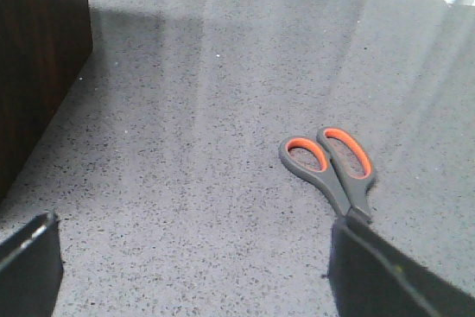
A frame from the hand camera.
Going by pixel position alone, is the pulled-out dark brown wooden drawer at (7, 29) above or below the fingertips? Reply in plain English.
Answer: In the image, the pulled-out dark brown wooden drawer at (7, 29) is above the fingertips.
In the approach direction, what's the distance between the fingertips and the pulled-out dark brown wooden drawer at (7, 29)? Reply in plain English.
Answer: Close to 20 centimetres.
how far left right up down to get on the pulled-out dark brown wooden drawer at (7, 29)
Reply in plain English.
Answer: That's 13 centimetres left and 3 centimetres up.
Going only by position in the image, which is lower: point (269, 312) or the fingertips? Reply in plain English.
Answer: In the image, point (269, 312) appears lower than the fingertips.
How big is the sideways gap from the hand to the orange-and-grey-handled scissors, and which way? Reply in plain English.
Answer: Something like 12 centimetres right.
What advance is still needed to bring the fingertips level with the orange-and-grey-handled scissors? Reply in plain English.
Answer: 21 centimetres ahead.
